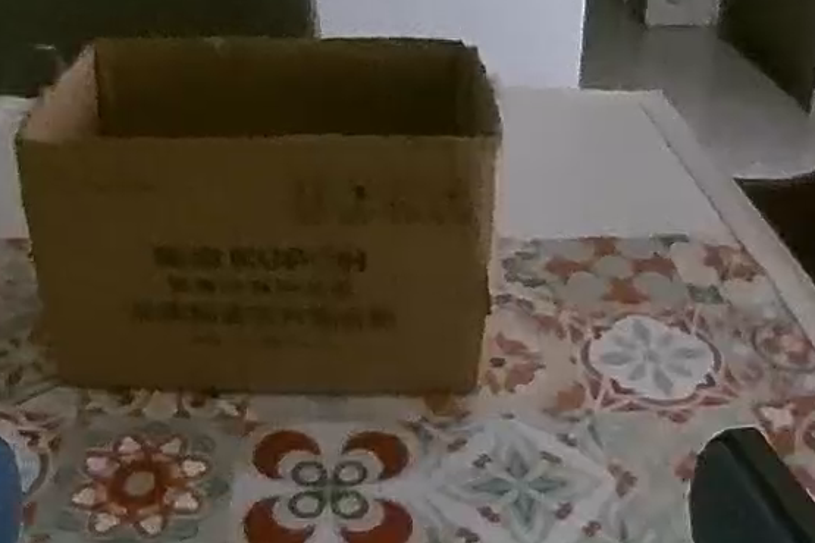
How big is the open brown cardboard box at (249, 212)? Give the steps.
True size ≈ 22.8 cm
Edge pixels: (22, 207), (494, 219)
Size in pixels = sqrt((494 - 22)^2 + (219 - 207)^2) = 472 px
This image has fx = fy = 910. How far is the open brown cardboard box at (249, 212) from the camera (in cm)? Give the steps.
Depth = focal length * true size / size in pixels = 910 * 22.8 / 472 = 44.0 cm
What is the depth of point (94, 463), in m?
0.423
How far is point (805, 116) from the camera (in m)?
2.808
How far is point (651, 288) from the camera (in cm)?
56.3
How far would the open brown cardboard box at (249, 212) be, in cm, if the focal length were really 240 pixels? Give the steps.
Depth = focal length * true size / size in pixels = 240 * 22.8 / 472 = 11.6 cm
